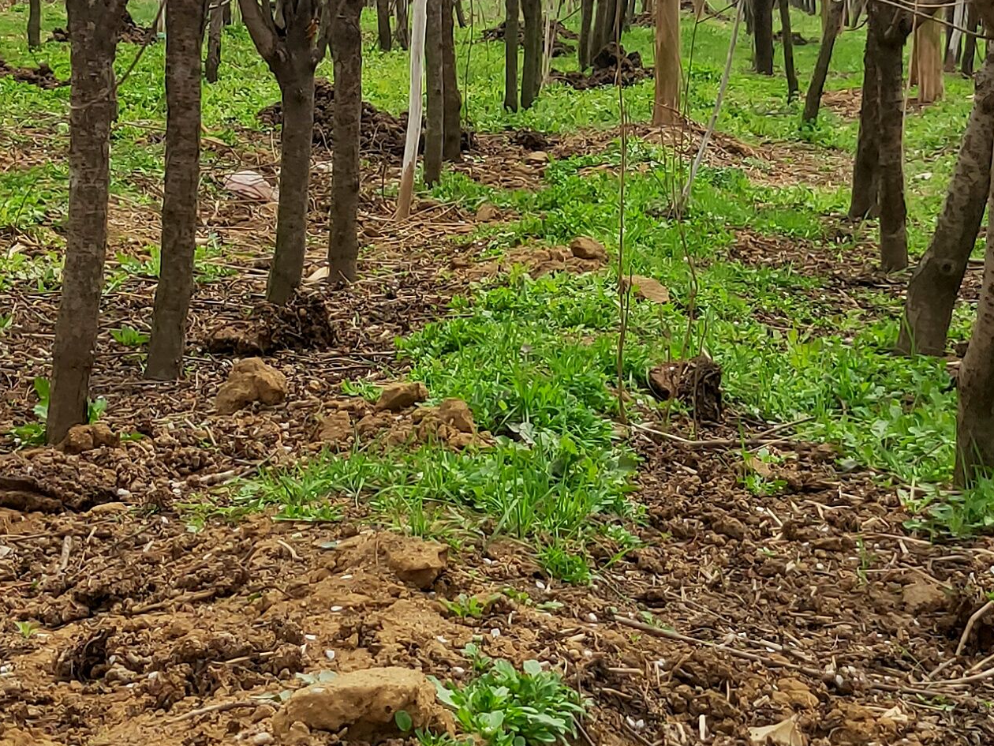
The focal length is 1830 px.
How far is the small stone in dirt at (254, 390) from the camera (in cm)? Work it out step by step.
Edges: (211, 404), (288, 385)
Real size ≈ 33.9 cm
Size in pixels = sqrt((288 - 211)^2 + (404 - 385)^2) = 79 px
Depth = focal length * real size / size in pixels = 1830 * 33.9 / 79 = 785.3 cm
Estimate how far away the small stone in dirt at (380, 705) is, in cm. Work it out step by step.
Edges: (285, 712), (450, 706)
Real size ≈ 35.9 cm
Size in pixels = sqrt((450 - 285)^2 + (712 - 706)^2) = 165 px
Depth = focal length * real size / size in pixels = 1830 * 35.9 / 165 = 398.2 cm
